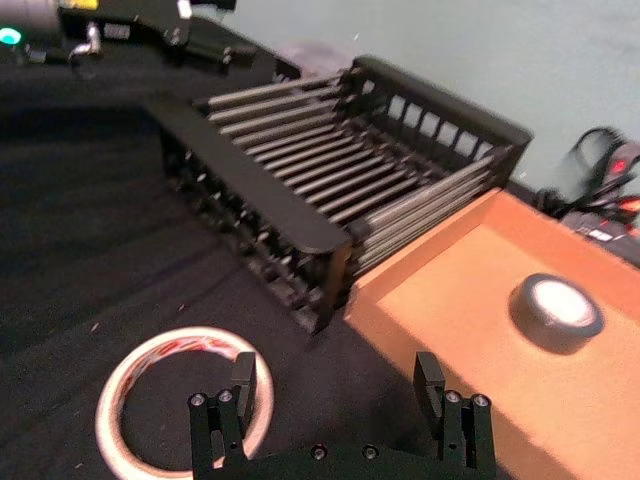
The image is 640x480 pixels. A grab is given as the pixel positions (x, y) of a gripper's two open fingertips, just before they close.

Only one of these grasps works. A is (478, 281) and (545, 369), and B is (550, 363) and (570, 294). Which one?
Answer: B

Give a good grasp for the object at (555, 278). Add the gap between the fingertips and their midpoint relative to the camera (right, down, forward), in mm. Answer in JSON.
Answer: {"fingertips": [[500, 285], [600, 357]], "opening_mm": 83, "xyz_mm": [174, 56, 302]}

